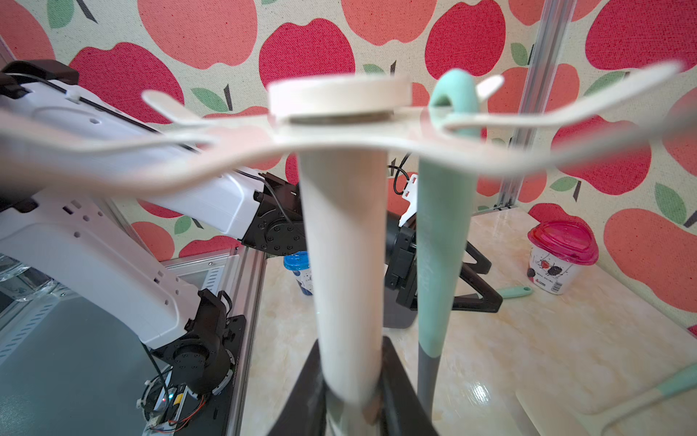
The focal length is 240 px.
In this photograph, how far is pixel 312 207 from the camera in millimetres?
54

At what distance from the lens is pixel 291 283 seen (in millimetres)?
551

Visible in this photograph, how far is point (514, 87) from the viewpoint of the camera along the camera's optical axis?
0.594 m

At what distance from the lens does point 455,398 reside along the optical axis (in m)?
0.350

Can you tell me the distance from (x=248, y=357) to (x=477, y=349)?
39.2cm

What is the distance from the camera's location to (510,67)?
56.6cm

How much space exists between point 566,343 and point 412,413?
1.619ft

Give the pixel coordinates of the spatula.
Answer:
(437,246)

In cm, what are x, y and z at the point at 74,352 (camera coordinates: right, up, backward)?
(-53.1, -25.5, -47.0)

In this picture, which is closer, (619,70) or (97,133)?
(97,133)

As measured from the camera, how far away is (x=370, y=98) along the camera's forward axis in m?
0.045

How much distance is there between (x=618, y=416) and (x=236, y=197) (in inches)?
21.09

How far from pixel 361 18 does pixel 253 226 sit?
42.7cm

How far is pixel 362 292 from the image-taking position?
0.060 metres

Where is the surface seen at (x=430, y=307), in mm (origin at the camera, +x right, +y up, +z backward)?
(32, -35, -95)

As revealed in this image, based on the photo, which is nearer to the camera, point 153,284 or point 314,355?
point 314,355

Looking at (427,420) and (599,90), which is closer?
(427,420)

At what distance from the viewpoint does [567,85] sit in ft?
1.753
